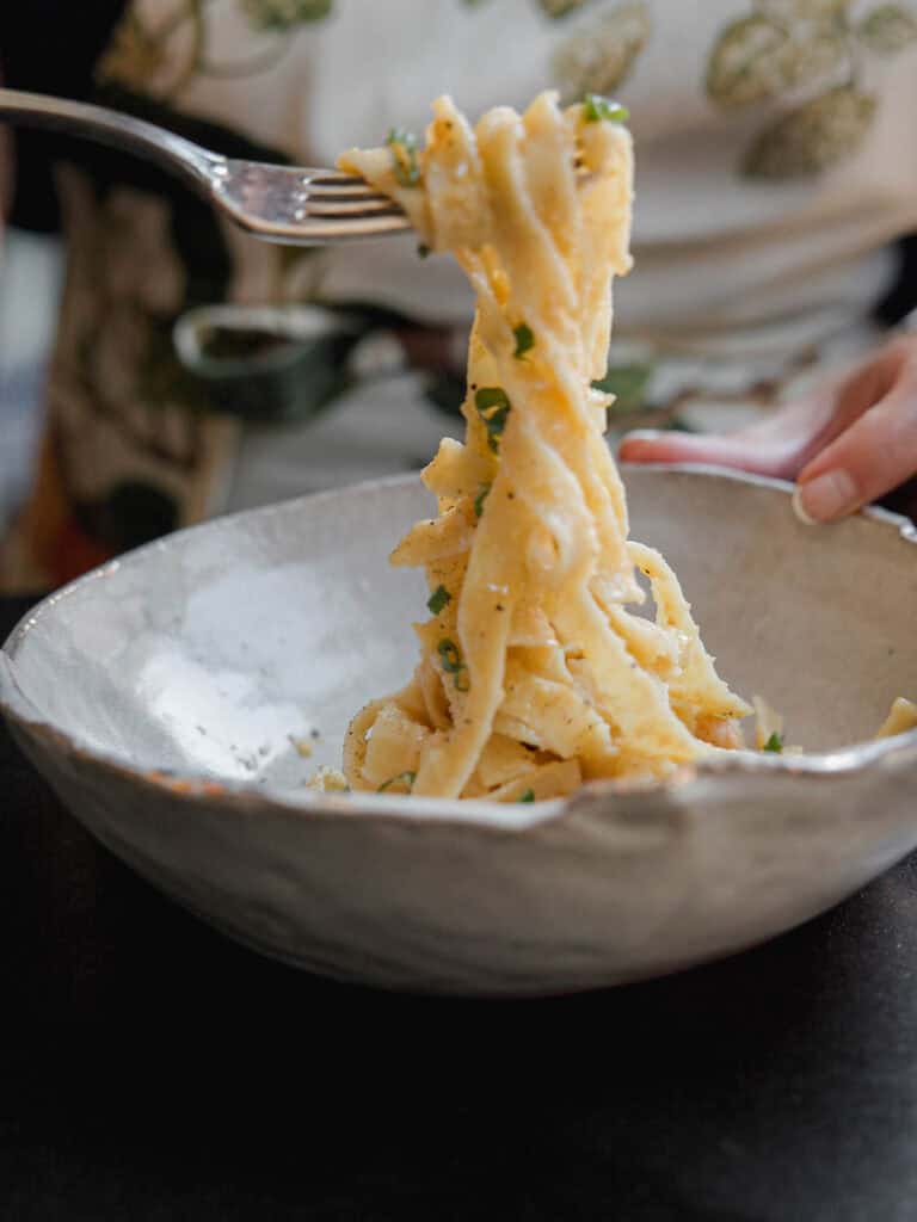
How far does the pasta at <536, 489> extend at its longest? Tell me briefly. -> Somewhere around 16.0 centimetres.
